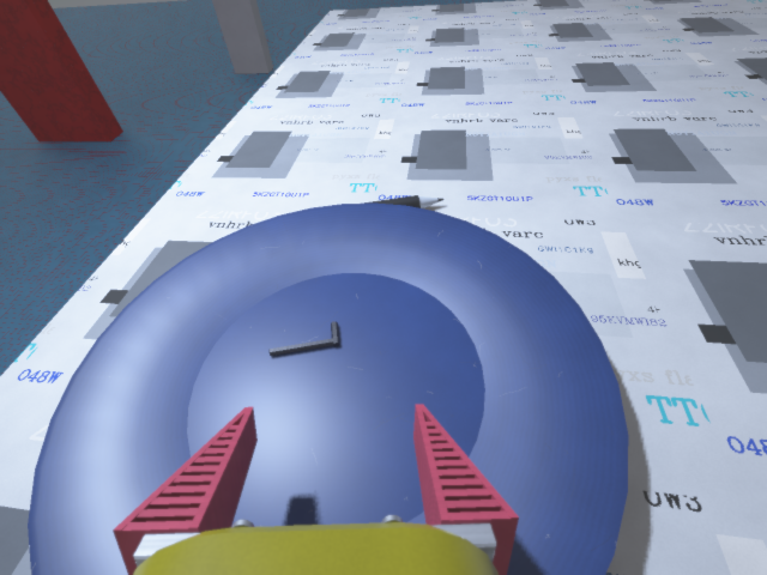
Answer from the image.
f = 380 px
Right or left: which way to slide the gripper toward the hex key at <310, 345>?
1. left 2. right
1.

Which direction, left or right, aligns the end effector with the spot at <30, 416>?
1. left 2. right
1.

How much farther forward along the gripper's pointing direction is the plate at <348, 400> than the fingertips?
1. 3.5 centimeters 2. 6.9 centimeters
1.

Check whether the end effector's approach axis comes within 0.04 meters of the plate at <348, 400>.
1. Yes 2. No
1.

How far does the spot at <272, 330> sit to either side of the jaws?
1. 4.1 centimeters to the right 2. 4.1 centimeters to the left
2.

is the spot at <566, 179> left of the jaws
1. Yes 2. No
2.

